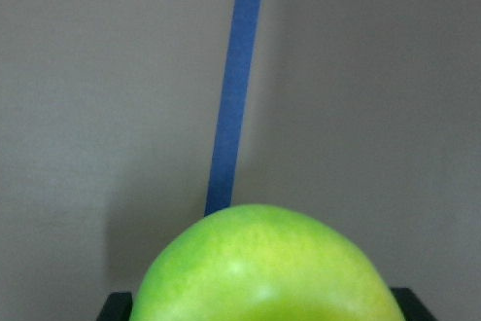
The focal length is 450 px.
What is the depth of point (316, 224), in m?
0.138
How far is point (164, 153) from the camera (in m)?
0.179
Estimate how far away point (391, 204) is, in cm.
19.2
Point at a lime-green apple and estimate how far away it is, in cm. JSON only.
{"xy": [259, 290], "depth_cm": 11.9}
